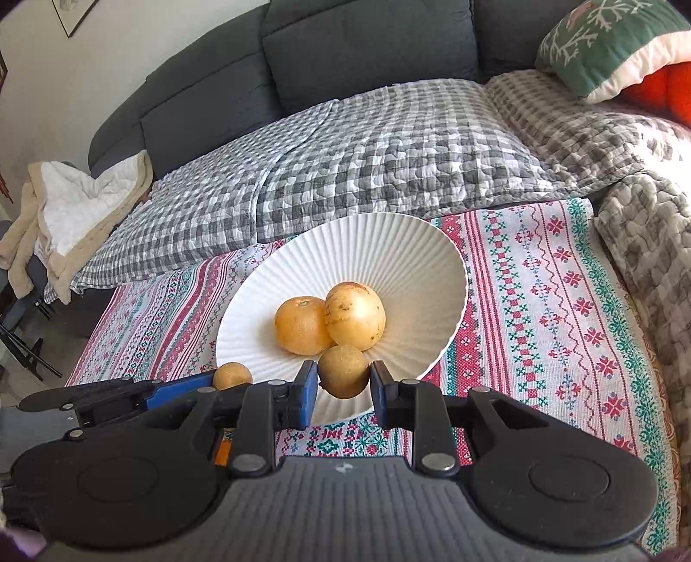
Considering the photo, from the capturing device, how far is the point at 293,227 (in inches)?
15.49

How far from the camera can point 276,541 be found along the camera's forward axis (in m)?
0.037

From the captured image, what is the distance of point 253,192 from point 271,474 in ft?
1.379

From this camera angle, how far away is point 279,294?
0.304 m

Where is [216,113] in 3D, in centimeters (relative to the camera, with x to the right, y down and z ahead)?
(-39.1, -55.8, 82.6)

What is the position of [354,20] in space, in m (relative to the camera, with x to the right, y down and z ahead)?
(0.027, -0.659, 0.567)

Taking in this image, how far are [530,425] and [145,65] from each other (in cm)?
158.2

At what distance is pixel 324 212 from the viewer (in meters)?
0.371

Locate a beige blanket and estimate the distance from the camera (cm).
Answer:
(74, 212), 90.5 cm

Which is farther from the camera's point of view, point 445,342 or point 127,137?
point 127,137

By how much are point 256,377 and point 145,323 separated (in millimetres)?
295

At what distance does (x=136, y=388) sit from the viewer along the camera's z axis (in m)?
0.163

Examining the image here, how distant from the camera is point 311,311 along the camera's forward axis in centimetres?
24.0

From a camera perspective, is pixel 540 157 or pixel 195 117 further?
pixel 195 117

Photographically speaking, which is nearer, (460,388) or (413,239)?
(460,388)

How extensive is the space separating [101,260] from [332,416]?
791mm

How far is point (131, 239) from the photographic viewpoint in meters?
0.565

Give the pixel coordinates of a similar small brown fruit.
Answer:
[344,371]

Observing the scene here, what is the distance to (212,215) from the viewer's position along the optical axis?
1.446 feet

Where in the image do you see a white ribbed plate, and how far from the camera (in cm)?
(389, 251), 28.2 cm
